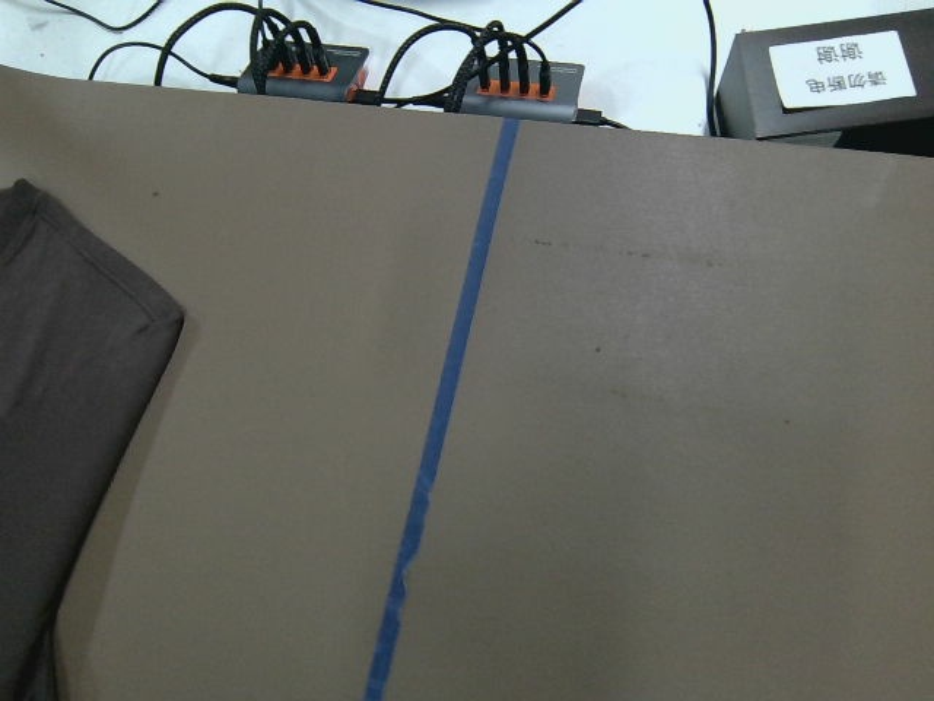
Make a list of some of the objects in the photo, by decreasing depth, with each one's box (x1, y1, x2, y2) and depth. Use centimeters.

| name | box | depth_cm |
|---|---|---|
| black box | [717, 10, 934, 156] | 43.5 |
| dark gray cloth | [0, 180, 182, 701] | 40.9 |

